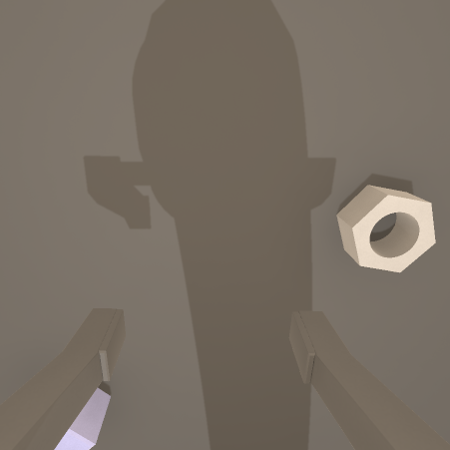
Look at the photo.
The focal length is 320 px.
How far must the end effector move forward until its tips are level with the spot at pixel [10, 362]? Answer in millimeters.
63 mm.

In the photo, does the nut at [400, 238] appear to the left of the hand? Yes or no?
No.

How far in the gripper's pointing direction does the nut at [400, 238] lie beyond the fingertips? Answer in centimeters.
5.8 cm.

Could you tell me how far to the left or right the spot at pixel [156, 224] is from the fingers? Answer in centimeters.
Left: 2.9 cm.

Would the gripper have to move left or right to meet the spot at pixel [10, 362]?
Left.

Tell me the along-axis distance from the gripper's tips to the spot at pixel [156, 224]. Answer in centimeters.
6.6 cm.

